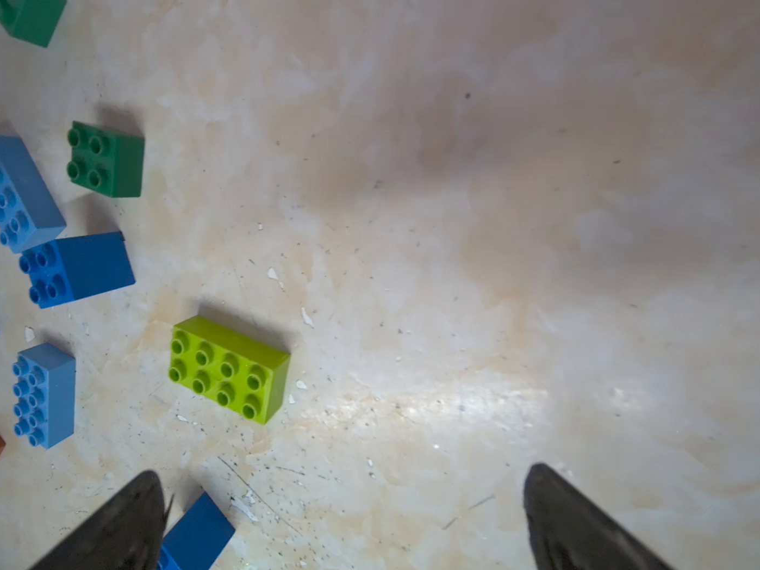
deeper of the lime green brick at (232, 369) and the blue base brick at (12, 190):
The blue base brick.
